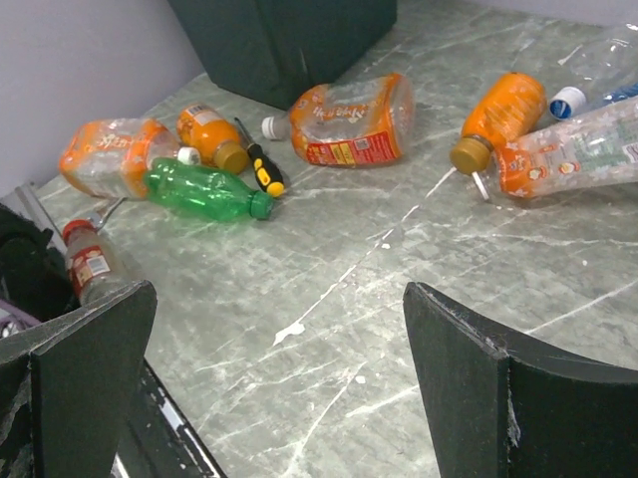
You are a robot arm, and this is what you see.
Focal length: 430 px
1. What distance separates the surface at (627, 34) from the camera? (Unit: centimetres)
About 55.5 cm from the camera.
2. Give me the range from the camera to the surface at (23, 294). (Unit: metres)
0.417 m, roughly.
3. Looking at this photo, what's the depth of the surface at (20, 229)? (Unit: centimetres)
It's about 40.4 cm away.
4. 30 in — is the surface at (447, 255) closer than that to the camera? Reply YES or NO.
YES.
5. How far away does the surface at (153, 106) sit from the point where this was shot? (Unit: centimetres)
About 75.5 cm.
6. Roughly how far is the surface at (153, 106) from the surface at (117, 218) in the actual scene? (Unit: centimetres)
About 27.5 cm apart.
